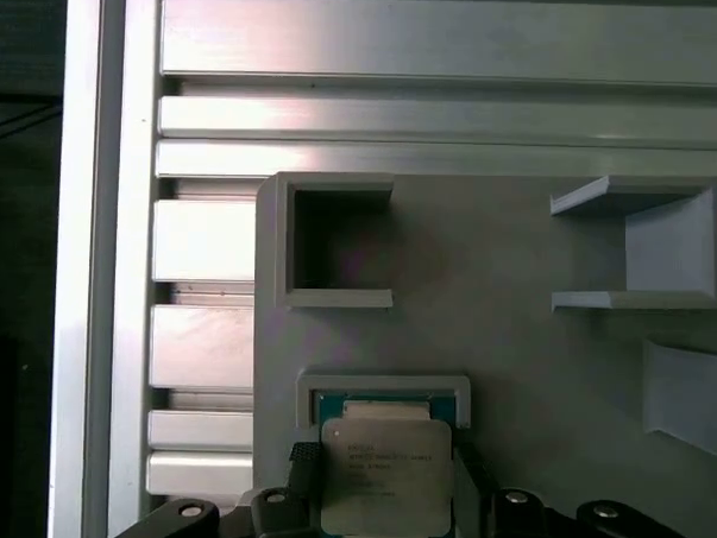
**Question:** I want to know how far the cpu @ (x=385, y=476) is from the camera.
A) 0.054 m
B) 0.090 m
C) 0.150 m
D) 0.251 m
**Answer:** C)

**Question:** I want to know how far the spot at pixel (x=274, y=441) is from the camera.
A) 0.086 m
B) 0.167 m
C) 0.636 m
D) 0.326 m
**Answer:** B)

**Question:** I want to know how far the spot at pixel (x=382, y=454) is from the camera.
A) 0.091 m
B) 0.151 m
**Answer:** B)

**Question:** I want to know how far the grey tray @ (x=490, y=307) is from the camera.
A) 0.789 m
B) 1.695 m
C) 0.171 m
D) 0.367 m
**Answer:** C)

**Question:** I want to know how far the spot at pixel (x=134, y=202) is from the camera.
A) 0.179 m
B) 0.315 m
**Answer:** A)

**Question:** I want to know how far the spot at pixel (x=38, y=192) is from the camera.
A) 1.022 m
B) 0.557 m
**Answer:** A)

